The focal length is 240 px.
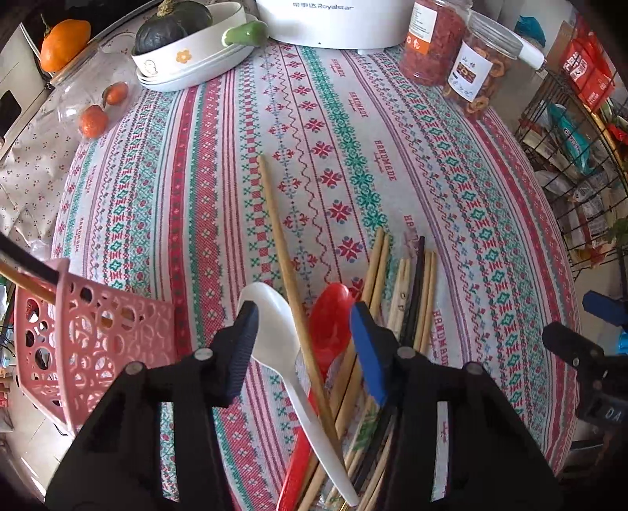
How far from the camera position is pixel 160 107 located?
0.719 ft

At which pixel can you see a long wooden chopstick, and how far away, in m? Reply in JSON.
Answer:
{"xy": [282, 252], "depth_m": 0.156}

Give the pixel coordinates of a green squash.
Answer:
(171,27)

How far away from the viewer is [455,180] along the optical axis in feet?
0.56

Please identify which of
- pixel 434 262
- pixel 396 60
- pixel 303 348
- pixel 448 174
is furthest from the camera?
pixel 396 60

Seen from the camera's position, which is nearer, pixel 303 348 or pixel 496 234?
pixel 303 348

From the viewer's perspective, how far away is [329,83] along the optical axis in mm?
212

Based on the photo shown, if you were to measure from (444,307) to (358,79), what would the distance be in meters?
0.24

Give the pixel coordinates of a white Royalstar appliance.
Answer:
(333, 20)

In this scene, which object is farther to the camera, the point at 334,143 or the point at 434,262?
the point at 334,143

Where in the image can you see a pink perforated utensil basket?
(79,342)

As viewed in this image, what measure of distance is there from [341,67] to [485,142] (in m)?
0.18

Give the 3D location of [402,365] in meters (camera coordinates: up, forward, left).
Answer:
(-0.040, 0.070, -0.034)

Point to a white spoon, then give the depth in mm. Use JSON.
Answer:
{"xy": [274, 330], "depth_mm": 140}

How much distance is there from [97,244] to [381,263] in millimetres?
249

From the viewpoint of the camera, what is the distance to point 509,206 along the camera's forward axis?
0.16 meters

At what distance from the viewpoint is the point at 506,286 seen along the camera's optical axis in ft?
0.46

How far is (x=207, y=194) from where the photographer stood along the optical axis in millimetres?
177

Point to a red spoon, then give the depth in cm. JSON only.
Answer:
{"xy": [330, 322], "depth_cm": 14.0}

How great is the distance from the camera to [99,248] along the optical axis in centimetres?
16.8

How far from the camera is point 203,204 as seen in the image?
17.5cm

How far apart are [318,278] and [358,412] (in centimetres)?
9.2

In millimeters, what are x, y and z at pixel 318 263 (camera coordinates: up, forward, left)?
(-10, 157, -10)
